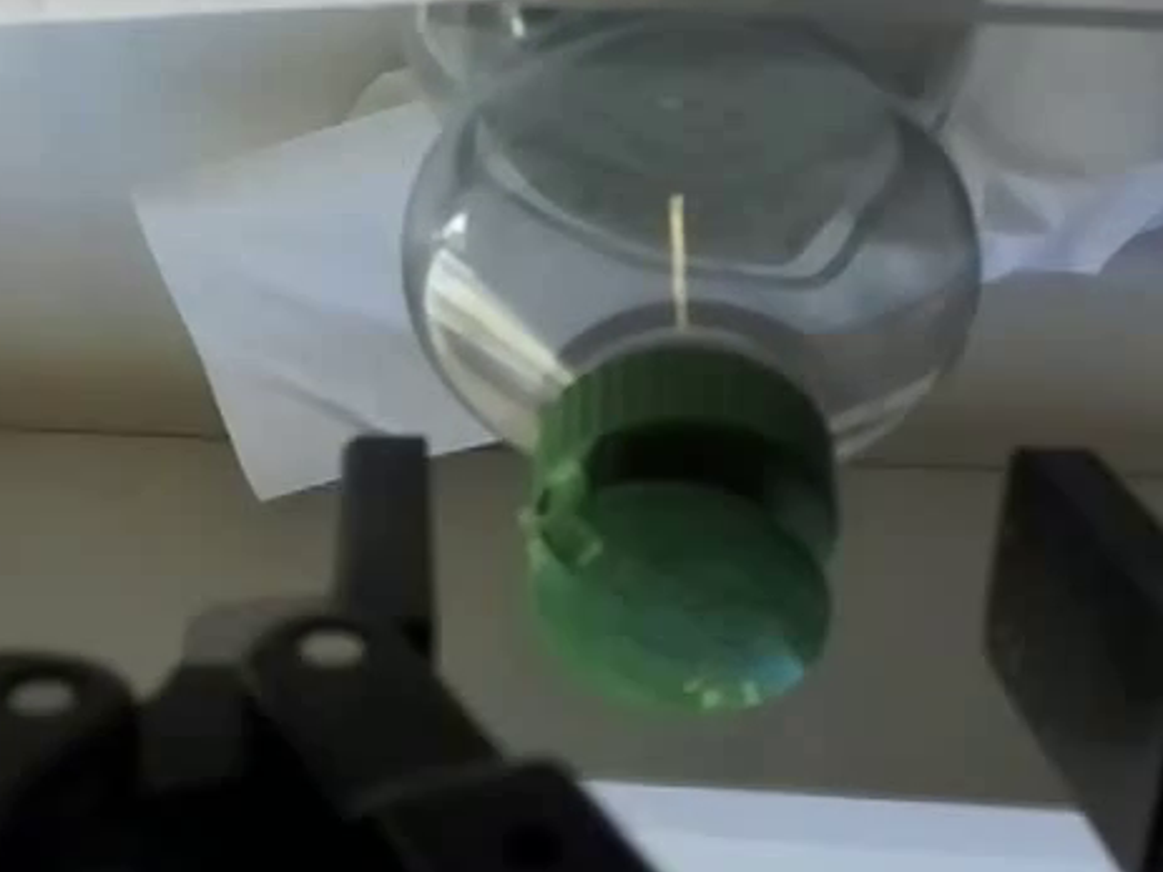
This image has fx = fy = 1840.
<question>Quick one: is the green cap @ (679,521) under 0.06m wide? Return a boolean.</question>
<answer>true</answer>
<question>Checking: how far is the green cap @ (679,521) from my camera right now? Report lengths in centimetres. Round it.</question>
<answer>17cm</answer>
